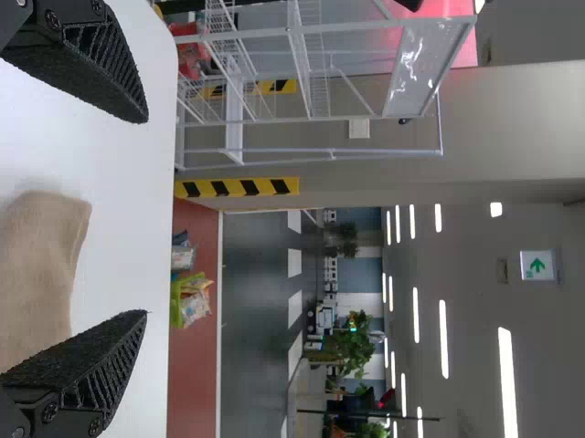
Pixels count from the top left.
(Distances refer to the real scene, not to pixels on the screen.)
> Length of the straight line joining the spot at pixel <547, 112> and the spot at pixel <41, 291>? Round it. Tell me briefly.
Roughly 240 centimeters in a straight line.
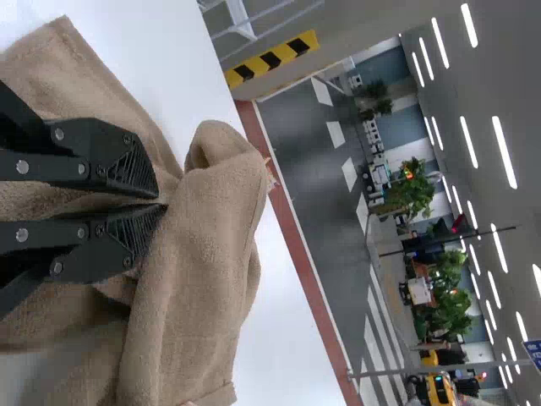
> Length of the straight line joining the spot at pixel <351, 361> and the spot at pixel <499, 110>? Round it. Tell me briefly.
Roughly 451 centimeters in a straight line.
